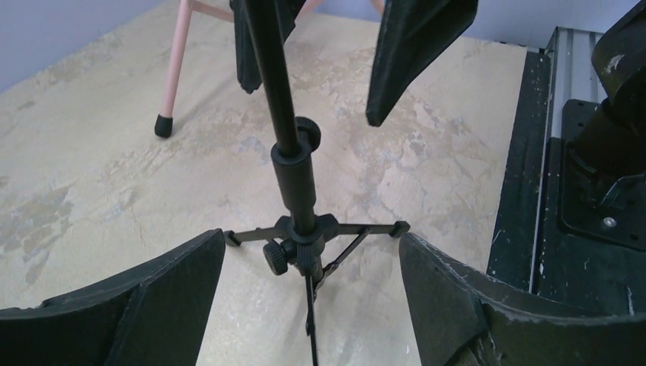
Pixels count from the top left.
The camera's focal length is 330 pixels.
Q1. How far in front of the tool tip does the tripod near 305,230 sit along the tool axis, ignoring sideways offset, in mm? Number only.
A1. 31

